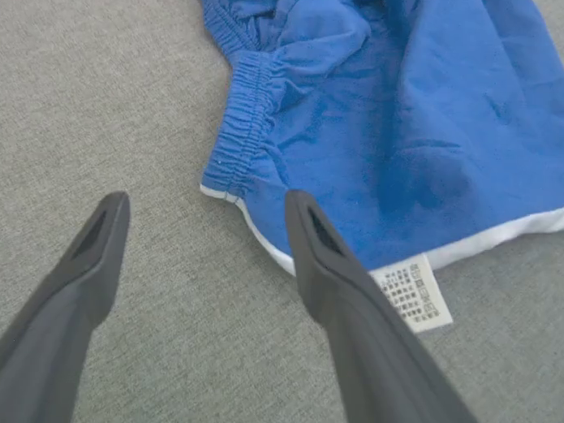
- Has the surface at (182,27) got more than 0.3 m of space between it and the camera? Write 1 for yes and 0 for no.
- 0
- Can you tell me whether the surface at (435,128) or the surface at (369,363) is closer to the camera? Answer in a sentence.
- The surface at (369,363) is closer.
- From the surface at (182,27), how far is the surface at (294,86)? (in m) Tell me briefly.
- Close to 0.098 m.
